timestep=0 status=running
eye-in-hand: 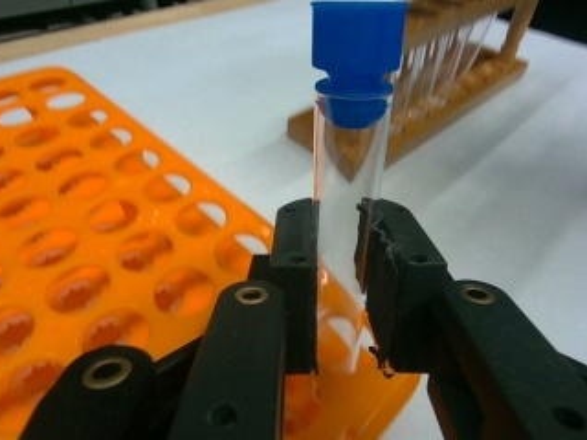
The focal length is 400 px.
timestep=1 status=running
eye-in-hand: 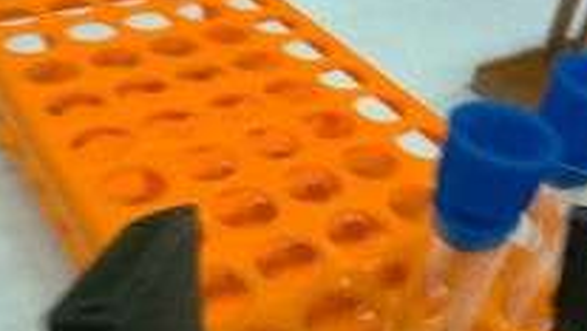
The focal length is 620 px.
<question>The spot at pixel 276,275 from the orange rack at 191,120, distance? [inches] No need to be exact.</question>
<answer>3in</answer>
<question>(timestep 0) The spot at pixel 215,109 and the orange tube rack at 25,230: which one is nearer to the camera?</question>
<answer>the orange tube rack at 25,230</answer>
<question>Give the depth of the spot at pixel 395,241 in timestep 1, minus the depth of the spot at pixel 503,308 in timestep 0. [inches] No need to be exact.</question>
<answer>4in</answer>
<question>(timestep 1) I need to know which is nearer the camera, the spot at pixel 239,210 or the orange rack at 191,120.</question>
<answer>the spot at pixel 239,210</answer>
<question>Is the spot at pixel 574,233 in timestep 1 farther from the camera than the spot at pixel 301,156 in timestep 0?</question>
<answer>no</answer>
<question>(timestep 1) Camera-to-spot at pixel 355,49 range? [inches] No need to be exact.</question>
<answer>14in</answer>
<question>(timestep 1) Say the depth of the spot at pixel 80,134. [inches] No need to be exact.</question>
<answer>8in</answer>
